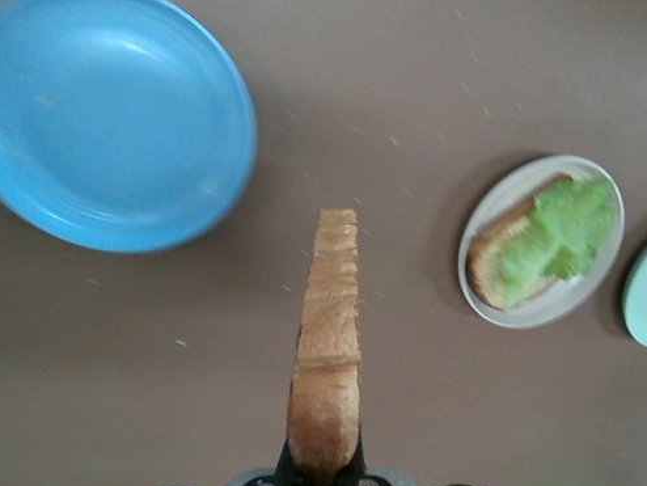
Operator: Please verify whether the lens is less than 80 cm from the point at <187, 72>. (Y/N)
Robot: Y
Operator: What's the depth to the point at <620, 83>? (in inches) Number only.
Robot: 19.6
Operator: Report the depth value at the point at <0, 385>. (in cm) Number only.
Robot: 47.8
